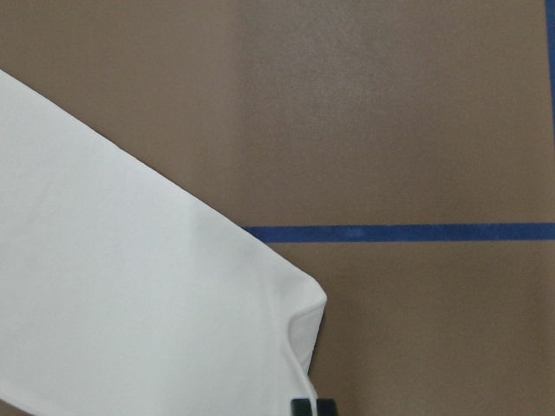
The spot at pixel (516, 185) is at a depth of twenty-three centimetres.
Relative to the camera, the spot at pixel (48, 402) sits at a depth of twenty-five centimetres.
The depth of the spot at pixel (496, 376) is twenty-two centimetres.
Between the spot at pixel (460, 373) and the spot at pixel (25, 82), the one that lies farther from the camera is the spot at pixel (25, 82).
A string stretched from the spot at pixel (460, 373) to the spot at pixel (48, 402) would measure twenty-five centimetres.
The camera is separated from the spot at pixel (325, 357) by twenty-three centimetres.
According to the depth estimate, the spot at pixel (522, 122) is twenty-three centimetres from the camera.
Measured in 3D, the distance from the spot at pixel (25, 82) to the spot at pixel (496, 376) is thirty-four centimetres.
